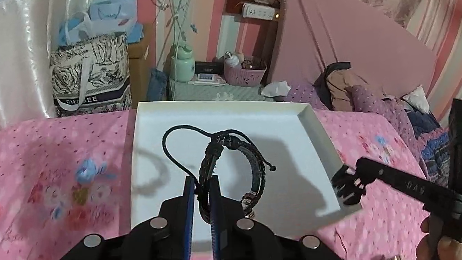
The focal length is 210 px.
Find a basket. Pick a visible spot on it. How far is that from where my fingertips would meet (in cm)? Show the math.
Where the fingertips would meet: at (200, 186), depth ~ 13.1 cm
Basket: at (236, 75), depth ~ 94.7 cm
Forward = object depth - fingertip depth = 94.7 - 13.1 = 81.6 cm
Right of the fingertips ~ 16.4 cm
Down from the fingertips ~ -28.4 cm
Distance = sqrt(forward**2 + right**2 + down**2) = sqrt(81.6**2 + 16.4**2 + (-28.4)**2) = 87.9 cm
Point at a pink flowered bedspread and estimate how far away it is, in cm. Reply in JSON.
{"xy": [33, 203], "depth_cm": 21.7}
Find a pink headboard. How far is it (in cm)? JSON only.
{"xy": [324, 27], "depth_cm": 79.7}
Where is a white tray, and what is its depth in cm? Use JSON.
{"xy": [298, 203], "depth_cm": 28.2}
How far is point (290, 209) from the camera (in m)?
0.275
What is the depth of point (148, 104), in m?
0.344
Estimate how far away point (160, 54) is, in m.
0.951
